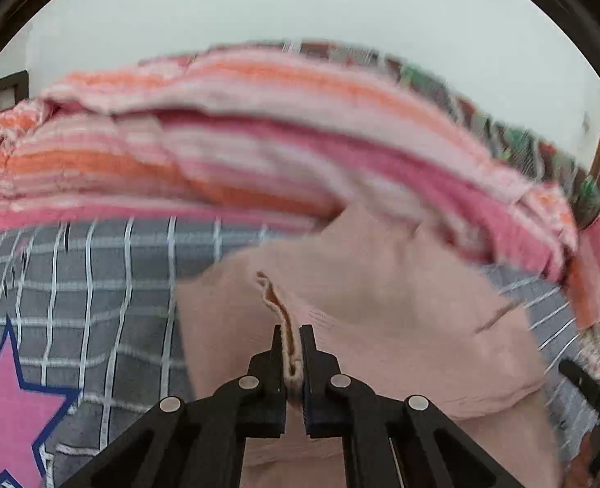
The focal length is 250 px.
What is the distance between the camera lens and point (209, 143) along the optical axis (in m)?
0.24

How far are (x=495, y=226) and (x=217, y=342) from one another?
388mm

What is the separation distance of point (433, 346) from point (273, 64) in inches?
13.90

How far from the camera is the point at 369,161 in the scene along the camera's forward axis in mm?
258

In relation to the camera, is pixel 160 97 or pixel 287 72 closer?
pixel 160 97

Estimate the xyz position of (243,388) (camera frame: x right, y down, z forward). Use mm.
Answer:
(-19, 48, 73)

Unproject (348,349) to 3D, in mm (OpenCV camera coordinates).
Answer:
(38, 81, 181)

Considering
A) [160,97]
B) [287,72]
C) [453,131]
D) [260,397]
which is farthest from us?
[453,131]

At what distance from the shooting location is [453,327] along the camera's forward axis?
223 millimetres

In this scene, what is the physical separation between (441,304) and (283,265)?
0.18 meters

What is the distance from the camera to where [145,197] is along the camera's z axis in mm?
255

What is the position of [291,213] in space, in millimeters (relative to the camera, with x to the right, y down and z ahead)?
(-9, -34, 278)

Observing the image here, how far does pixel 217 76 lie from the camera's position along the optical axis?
220mm

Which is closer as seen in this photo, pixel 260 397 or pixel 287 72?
pixel 260 397

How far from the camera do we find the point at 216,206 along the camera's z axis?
26.2 centimetres

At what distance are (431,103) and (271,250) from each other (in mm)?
357

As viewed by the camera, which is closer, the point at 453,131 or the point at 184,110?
the point at 184,110

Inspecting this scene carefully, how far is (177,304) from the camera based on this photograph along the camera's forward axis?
172mm

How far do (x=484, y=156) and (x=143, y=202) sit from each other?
0.51 metres

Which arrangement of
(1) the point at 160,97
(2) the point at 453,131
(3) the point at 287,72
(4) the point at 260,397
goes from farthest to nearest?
(2) the point at 453,131
(3) the point at 287,72
(1) the point at 160,97
(4) the point at 260,397

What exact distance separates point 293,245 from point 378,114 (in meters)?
0.18

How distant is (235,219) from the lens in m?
0.24

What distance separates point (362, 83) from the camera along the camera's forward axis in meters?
0.26
